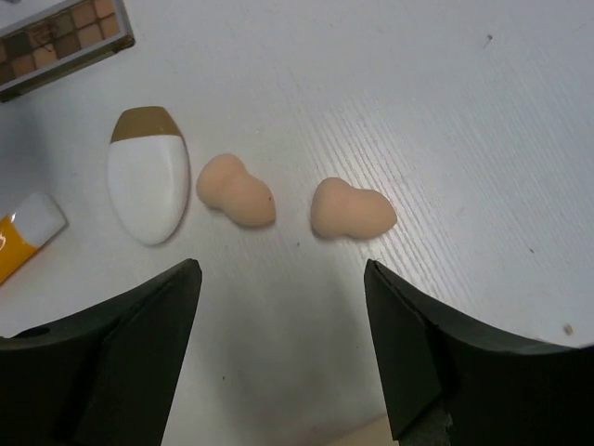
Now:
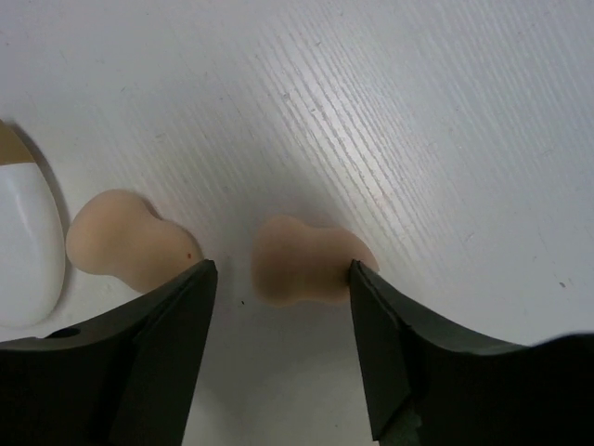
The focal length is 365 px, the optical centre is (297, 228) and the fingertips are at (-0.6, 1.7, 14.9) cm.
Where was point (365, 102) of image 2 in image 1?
[392, 117]
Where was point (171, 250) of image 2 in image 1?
[258, 195]
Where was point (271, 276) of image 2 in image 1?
[323, 218]
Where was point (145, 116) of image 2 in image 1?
[250, 118]
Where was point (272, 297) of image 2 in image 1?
[323, 233]
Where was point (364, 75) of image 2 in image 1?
[393, 102]
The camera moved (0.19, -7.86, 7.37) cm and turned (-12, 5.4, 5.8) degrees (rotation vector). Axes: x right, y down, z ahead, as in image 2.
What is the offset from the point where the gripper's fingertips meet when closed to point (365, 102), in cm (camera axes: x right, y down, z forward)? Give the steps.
In image 1: (392, 117)
Lens distortion: small
Without the rotation = (392, 117) rotated by (12, -5.4, -5.8) degrees = (347, 21)
Parallax in y = 21 - 102 = -81 px
Pixels from centre = 21 - 228 = -207 px
Depth = (focal length * move down - pixels from centre * move ahead) / parallax = (365 * (-7.86) - (-207) * 7.37) / (-81) = (-2868.9 - (-1525.59)) / (-81) = -1343.31 / (-81) = 16.6 cm
Right of the camera = (x - centre x) * depth / focal length = (365 - 297) * 16.6 / 365 = 3.1 cm
Down from the camera = (y - centre y) * depth / focal length = (102 - 228) * 16.6 / 365 = -5.7 cm
From the fingertips = (right, down, depth) - fingertips = (3.1, -5.7, 16.6) - (-0.6, 1.7, 14.9) = (3.7, -7.4, 1.7) cm
Between the fingers? no
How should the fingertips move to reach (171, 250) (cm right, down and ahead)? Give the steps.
In image 1: (258, 195)
Lens distortion: small
Without the rotation = (258, 195) rotated by (12, -5.4, -5.8) degrees = (213, 120)
Parallax in y = 120 - 250 = -130 px
Pixels from centre = 120 - 228 = -108 px
Depth = (focal length * move down - pixels from centre * move ahead) / parallax = (365 * (-7.86) - (-108) * 7.37) / (-130) = (-2868.9 - (-795.96)) / (-130) = -2072.94 / (-130) = 15.9 cm
Right of the camera = (x - centre x) * depth / focal length = (171 - 297) * 15.9 / 365 = -5.5 cm
Down from the camera = (y - centre y) * depth / focal length = (250 - 228) * 15.9 / 365 = 1.0 cm
From the fingertips = (right, down, depth) - fingertips = (-5.5, 1.0, 15.9) - (-0.6, 1.7, 14.9) = (-4.9, -0.7, 1.0) cm
Between the fingers? maybe
